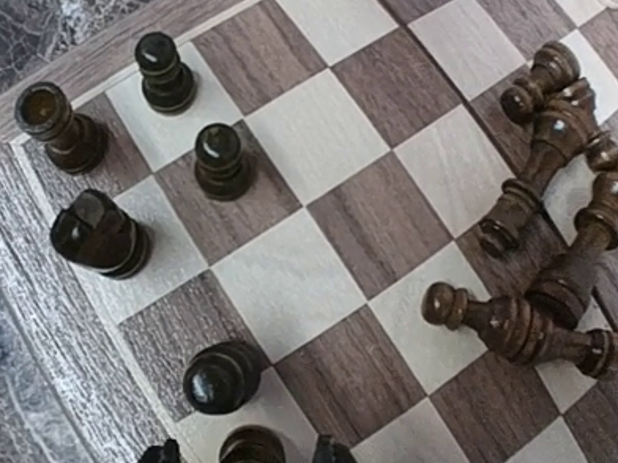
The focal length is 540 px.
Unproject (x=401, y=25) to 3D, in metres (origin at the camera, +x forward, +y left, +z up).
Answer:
(0.159, -0.030, 0.063)

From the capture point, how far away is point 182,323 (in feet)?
0.452

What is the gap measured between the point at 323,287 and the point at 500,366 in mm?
55

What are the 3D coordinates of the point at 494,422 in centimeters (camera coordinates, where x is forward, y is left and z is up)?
(13.9, -5.2, -5.3)

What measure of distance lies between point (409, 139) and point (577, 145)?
50mm

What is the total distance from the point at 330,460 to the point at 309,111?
3.80 inches

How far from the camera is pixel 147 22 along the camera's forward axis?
0.500ft

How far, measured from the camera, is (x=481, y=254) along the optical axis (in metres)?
0.147

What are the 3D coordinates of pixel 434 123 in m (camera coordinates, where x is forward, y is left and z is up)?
(0.153, -0.037, 0.031)

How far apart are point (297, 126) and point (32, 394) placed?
0.388 ft

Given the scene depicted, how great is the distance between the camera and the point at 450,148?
0.152 metres

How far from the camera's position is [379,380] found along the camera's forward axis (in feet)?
0.456

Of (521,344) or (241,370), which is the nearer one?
(241,370)

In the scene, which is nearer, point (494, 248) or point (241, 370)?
point (241, 370)

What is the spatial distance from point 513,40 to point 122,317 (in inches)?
5.78

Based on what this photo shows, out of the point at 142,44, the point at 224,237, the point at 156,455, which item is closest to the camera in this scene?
the point at 156,455

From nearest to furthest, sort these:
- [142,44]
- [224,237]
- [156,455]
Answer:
[156,455], [142,44], [224,237]

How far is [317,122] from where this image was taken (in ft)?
0.494

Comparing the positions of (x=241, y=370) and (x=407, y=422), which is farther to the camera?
(x=407, y=422)

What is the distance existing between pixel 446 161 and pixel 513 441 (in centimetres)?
8.2

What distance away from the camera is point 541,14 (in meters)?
0.165

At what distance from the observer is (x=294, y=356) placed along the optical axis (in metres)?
0.139

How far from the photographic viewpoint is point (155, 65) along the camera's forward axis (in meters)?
0.124
